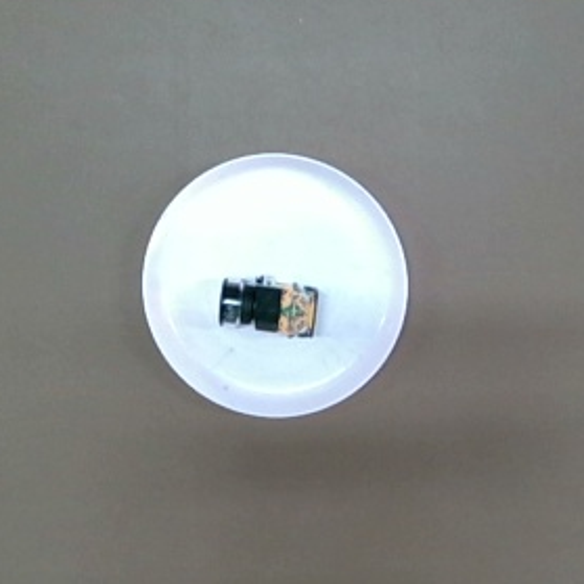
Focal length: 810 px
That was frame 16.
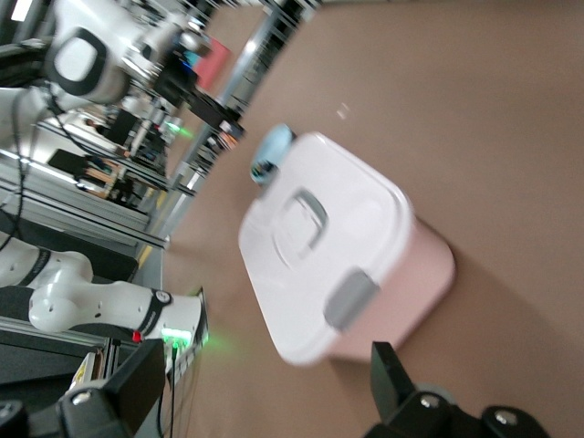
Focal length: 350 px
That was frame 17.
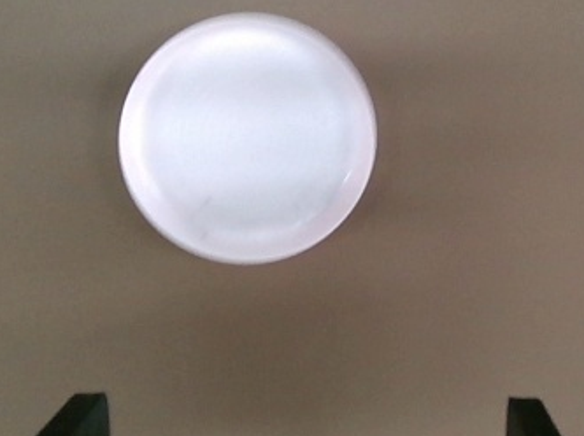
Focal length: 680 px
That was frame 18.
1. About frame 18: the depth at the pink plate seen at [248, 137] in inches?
19.9 inches
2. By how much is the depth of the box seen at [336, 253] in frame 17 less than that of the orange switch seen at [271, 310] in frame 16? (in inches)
6.4 inches
